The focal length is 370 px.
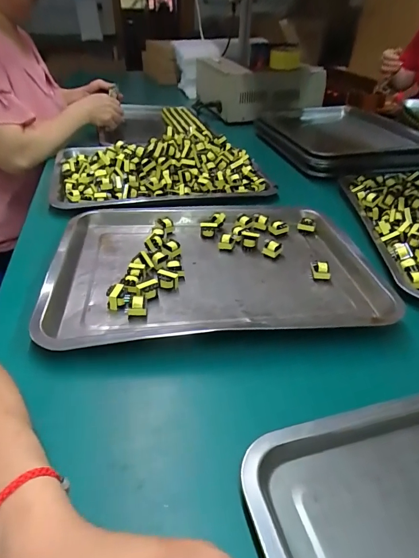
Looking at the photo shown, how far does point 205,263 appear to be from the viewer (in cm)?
49.6

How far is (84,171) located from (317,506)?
22.82 inches

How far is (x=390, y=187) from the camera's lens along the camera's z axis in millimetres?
615

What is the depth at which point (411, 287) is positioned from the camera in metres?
0.45

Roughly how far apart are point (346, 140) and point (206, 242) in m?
0.78

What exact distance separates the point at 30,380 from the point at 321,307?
12.04 inches

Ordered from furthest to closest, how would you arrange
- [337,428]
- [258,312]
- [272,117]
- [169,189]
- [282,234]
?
[272,117] → [169,189] → [282,234] → [258,312] → [337,428]

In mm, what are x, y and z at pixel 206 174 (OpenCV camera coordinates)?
(-6, -183, 650)

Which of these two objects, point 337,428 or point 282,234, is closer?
point 337,428

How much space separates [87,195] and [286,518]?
0.53 meters

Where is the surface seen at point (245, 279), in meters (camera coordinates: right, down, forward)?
(0.046, 0.001, 0.469)

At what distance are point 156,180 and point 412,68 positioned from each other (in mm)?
1361

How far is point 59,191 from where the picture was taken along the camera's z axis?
0.64m

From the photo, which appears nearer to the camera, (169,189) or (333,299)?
(333,299)

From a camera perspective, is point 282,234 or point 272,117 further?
point 272,117

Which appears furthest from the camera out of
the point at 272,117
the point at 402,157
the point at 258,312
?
the point at 272,117

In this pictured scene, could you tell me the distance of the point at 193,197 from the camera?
2.049 ft

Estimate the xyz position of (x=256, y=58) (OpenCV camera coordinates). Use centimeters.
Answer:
(13.0, -60.6, 101.9)

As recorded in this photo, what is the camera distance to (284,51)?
1.06 meters

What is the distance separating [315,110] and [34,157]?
733 millimetres

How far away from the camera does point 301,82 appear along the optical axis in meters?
1.04

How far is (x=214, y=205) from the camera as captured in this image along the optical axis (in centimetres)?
58.6

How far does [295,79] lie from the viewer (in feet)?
3.42
